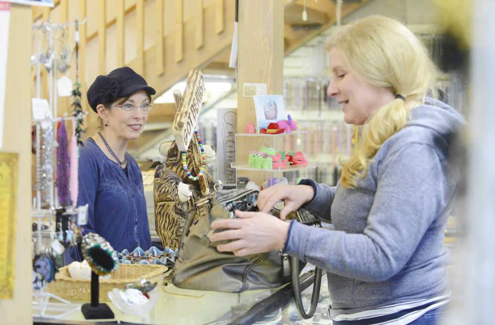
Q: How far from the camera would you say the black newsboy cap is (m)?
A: approx. 3.06 m
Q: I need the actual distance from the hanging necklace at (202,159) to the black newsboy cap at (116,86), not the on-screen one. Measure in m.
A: approx. 0.43 m
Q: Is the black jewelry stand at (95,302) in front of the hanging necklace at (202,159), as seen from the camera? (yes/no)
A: yes
